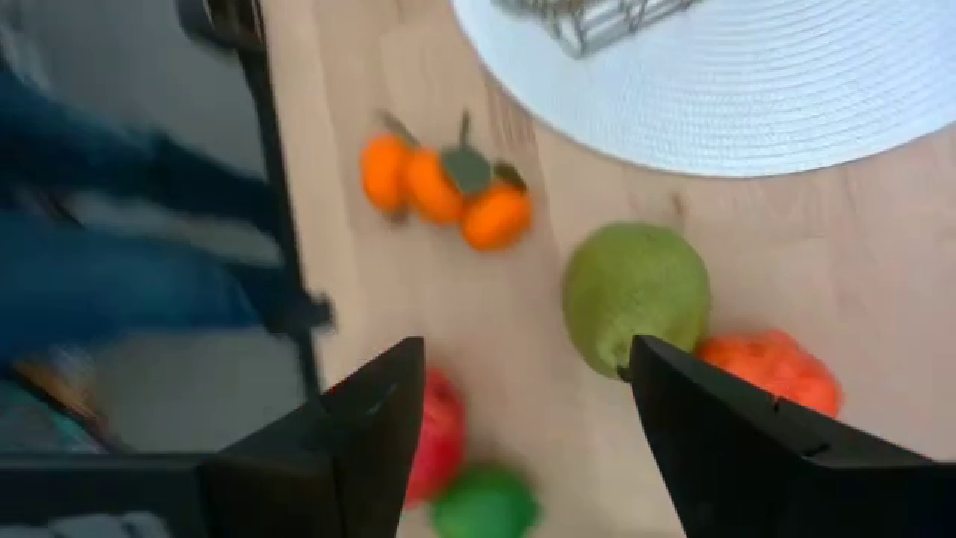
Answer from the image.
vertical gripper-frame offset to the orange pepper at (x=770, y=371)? Down 0.062 meters
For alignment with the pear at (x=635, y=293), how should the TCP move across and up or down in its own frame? Right 0.057 meters / down 0.027 meters
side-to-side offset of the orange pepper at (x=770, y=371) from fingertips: Right 0.120 meters
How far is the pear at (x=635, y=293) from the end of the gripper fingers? 0.117 meters
